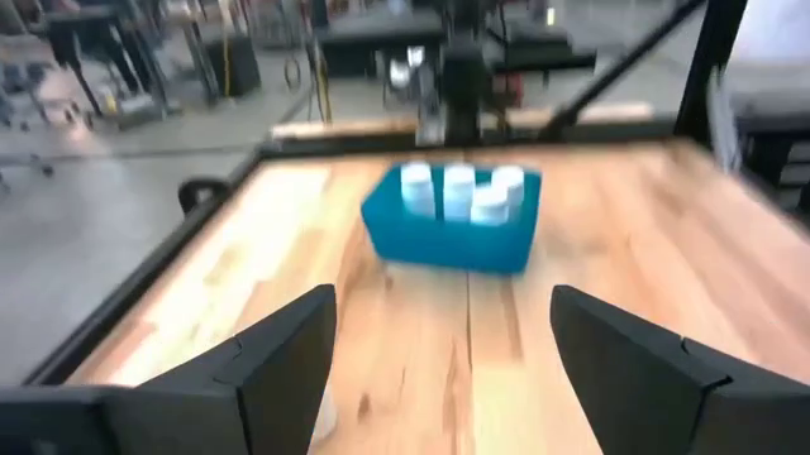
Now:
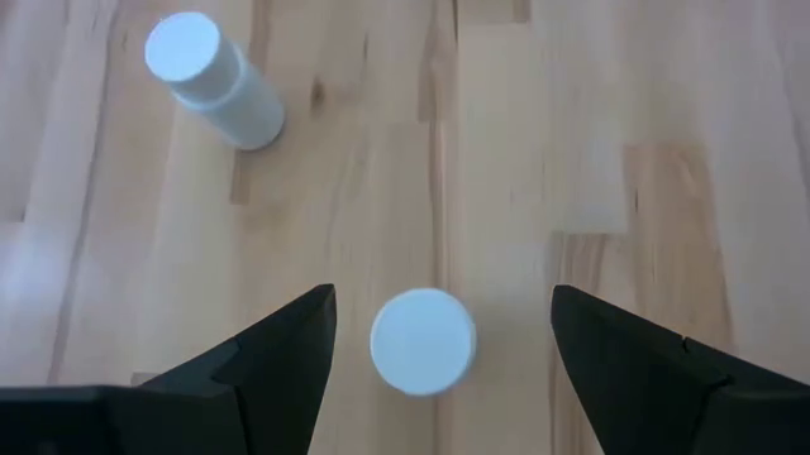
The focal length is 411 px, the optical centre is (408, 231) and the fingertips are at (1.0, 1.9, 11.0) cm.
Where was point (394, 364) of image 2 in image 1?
out of view
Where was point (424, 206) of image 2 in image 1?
out of view
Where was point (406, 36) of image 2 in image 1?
[434, 366]
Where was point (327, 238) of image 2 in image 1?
out of view
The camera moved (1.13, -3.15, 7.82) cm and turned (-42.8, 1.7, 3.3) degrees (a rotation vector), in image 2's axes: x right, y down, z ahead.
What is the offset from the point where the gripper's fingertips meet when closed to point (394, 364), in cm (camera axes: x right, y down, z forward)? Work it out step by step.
Match in image 1: out of view, so can't triangulate
Depth by eye ≈ 15.0 cm
Right of the camera = (x - centre x) · depth / focal length = (394 - 408) · 15.0 / 411 = -0.5 cm
Down from the camera = (y - centre y) · depth / focal length = (364 - 231) · 15.0 / 411 = 4.9 cm
Offset = (right, down, depth) - fingertips = (-0.5, 4.9, 15.0) - (1.0, 1.9, 11.0) = (-1.5, 3.0, 4.0) cm
If I closed now, would that point be between the fingertips? no
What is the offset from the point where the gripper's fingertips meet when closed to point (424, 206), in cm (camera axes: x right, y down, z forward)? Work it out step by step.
Match in image 1: out of view, so can't triangulate
Depth by eye ≈ 23.0 cm
Right of the camera = (x - centre x) · depth / focal length = (424 - 408) · 23.0 / 411 = 0.9 cm
Down from the camera = (y - centre y) · depth / focal length = (206 - 231) · 23.0 / 411 = -1.4 cm
Offset = (right, down, depth) - fingertips = (0.9, -1.4, 23.0) - (1.0, 1.9, 11.0) = (-0.1, -3.3, 12.0) cm
If I closed now, would that point be between the fingertips? no
